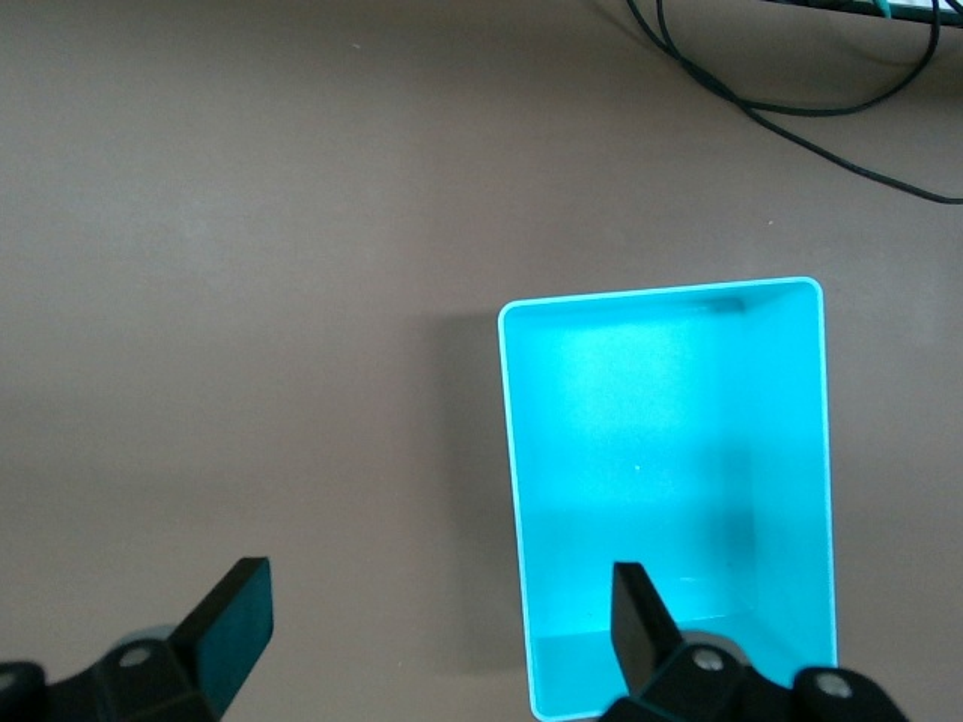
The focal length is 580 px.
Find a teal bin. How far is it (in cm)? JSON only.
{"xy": [667, 409], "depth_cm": 52.5}
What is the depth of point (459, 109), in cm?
50.0
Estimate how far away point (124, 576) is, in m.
0.510
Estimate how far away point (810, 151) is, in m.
0.519
